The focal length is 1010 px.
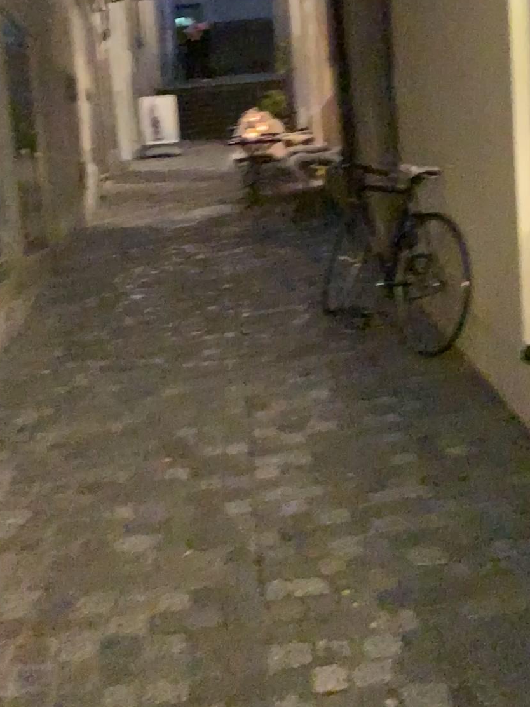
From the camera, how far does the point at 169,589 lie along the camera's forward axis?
2.80 meters

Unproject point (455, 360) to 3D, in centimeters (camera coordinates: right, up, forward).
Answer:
(84, -3, 448)

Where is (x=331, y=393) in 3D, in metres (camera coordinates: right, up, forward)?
(0.28, -0.17, 4.29)

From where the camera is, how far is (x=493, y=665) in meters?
2.32

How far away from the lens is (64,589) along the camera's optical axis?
281 centimetres

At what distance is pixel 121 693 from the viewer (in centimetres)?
234

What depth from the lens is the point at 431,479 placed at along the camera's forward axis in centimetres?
334

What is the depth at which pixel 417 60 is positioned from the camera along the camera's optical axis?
4.74 m

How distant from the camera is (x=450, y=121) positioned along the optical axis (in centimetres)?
431

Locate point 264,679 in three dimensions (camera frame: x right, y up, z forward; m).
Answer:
(0.00, -0.74, 2.37)

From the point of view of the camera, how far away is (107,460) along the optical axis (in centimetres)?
372

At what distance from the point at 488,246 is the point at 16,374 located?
2.27 meters

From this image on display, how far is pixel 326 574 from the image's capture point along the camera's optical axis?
9.23ft
